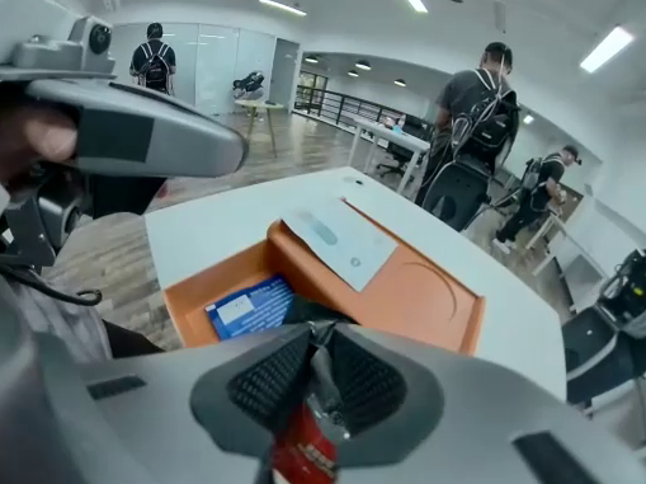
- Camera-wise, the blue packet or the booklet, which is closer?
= blue packet
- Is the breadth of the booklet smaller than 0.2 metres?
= Yep
